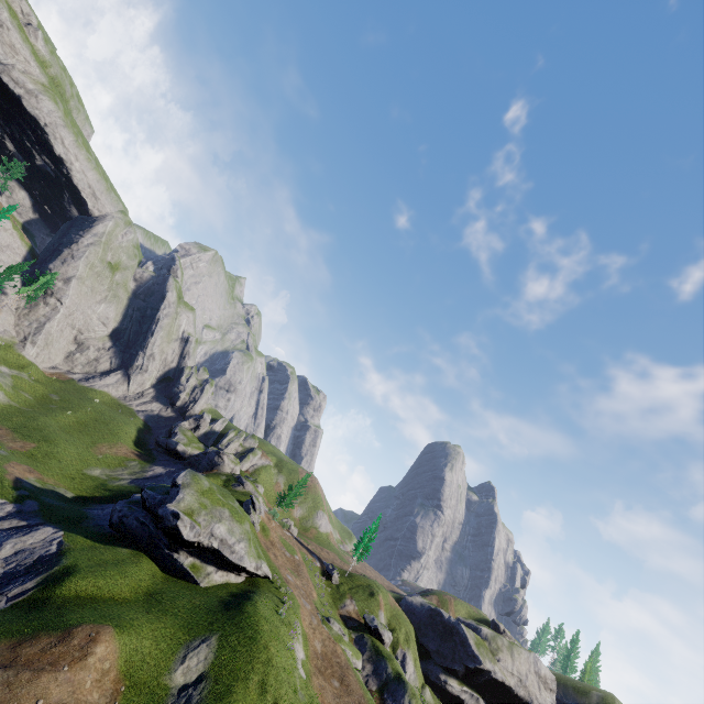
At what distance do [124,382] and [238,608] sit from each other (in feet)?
201

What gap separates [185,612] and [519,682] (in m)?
54.6

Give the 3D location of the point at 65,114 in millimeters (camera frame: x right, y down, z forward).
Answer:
(-60902, -50382, 74812)

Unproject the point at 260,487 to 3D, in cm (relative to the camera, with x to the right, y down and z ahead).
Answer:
(-1441, 2131, 5522)

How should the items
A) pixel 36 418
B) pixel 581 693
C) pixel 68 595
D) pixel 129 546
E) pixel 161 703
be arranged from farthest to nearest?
1. pixel 581 693
2. pixel 36 418
3. pixel 129 546
4. pixel 68 595
5. pixel 161 703

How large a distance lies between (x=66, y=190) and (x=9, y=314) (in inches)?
1306

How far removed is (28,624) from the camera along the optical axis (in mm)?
20531

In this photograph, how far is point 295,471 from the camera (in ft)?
254

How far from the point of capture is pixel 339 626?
37.1 metres

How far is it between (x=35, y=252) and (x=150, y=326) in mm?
26528

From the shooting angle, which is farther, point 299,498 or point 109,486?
point 299,498

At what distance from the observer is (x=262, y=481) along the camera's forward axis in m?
66.9

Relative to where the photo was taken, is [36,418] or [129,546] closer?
[129,546]

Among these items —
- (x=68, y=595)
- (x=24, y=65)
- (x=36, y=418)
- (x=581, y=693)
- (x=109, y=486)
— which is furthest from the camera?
(x=24, y=65)

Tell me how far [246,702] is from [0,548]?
21.8m

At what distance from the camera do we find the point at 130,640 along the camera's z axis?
859 inches

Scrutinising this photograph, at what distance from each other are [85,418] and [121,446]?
7943mm

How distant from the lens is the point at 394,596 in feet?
204

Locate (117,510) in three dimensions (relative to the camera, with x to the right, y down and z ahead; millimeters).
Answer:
(-23060, 15607, 34562)

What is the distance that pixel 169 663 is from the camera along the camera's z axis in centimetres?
2205

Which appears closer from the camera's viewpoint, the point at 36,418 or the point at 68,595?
the point at 68,595

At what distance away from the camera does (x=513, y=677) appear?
171 ft

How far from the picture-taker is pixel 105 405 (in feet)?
215
